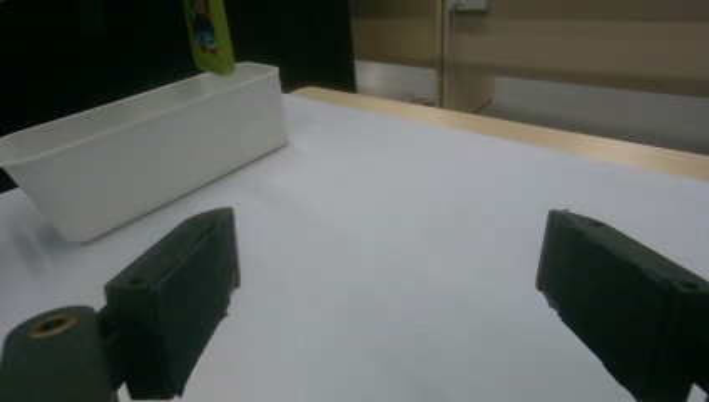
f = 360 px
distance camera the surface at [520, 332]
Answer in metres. 0.220
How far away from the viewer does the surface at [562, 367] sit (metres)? 0.198
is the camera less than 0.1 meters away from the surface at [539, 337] No
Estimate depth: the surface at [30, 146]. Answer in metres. 0.360
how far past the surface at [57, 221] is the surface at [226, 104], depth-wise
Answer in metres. 0.066
